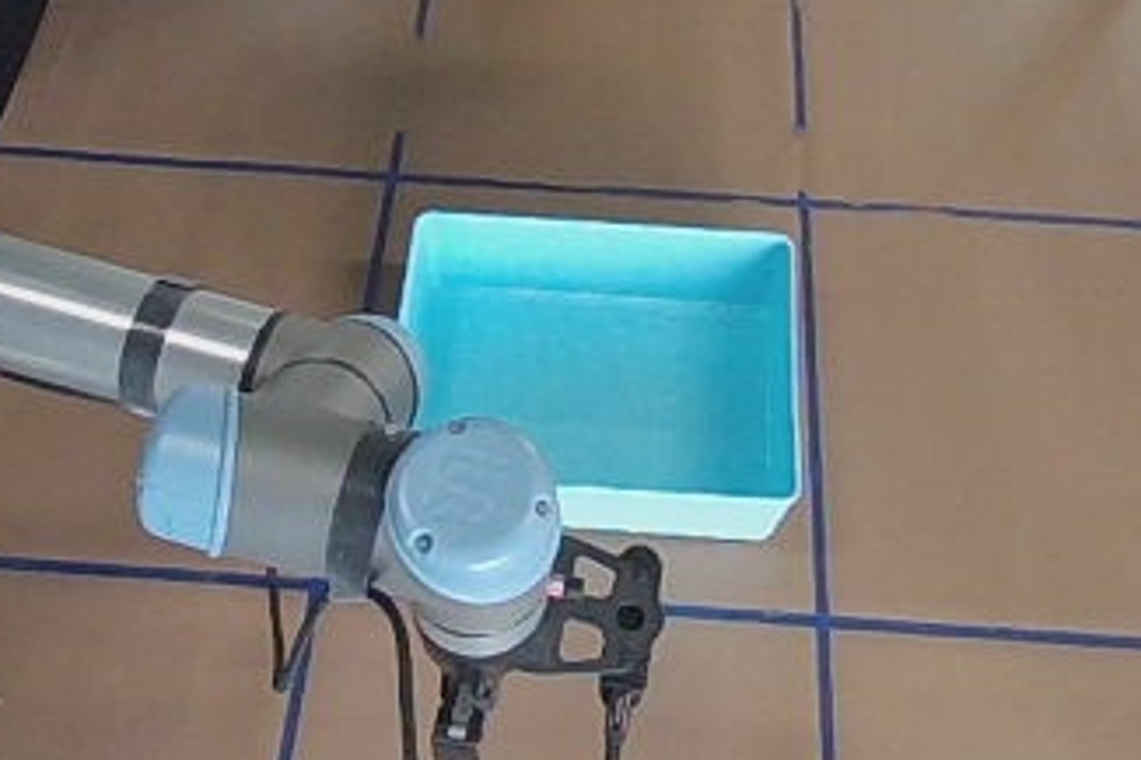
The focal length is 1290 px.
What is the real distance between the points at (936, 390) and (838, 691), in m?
0.280
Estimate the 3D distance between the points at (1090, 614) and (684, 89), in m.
0.611
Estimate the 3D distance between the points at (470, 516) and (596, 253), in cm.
60.0
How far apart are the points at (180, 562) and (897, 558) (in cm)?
57.4
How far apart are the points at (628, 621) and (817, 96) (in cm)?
75.0
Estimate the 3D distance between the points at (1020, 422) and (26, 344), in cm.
80.1
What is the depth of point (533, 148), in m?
1.275
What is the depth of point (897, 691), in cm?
97.7
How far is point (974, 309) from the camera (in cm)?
116.9
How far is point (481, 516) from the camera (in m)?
0.552
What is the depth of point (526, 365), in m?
1.126
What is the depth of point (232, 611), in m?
1.010
